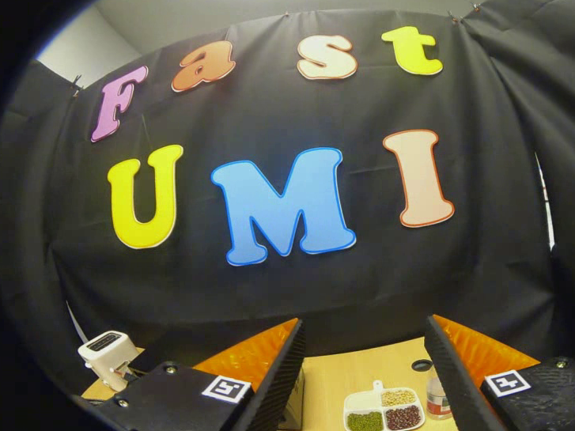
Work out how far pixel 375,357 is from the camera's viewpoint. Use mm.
552
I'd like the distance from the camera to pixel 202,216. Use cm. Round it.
67
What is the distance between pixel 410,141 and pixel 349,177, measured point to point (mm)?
213
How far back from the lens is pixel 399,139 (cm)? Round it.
63
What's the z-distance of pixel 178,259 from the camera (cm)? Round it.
68
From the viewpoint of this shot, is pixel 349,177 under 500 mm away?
nope
